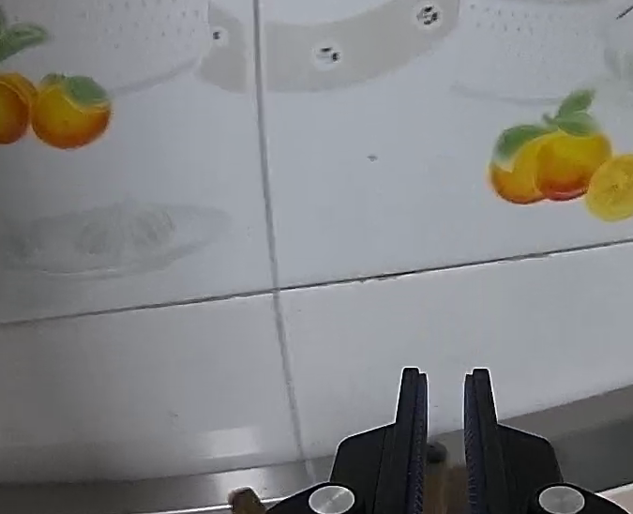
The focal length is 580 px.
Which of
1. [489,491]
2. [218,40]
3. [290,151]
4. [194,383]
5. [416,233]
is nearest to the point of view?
[489,491]

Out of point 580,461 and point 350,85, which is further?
point 580,461

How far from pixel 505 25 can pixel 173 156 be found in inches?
5.79

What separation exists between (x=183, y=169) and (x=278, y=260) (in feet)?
0.192

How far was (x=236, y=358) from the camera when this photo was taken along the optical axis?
27.7 cm

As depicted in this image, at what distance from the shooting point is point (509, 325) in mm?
292

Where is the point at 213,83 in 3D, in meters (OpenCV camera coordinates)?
(-0.042, -0.066, 0.217)

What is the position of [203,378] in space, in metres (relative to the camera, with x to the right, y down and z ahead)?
(-0.057, 0.059, 0.280)

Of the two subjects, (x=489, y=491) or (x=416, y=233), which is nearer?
(x=489, y=491)

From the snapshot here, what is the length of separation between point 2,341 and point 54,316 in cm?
3.6

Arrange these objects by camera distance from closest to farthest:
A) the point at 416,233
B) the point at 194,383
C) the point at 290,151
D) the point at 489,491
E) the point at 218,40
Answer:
1. the point at 489,491
2. the point at 218,40
3. the point at 290,151
4. the point at 416,233
5. the point at 194,383

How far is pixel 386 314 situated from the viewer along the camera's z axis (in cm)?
27.8

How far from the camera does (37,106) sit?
0.686 feet

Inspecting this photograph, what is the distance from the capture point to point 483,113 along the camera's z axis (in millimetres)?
236

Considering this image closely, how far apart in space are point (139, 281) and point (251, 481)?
129 mm

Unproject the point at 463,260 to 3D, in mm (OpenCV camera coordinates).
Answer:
(70, 2, 270)

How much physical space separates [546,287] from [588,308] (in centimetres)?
3.5

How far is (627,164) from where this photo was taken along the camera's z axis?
257mm

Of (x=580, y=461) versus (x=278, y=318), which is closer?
(x=278, y=318)

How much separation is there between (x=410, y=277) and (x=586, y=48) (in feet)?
0.442

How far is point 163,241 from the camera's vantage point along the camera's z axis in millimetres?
244

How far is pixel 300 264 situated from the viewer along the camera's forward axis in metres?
0.258

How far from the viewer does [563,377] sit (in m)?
0.318
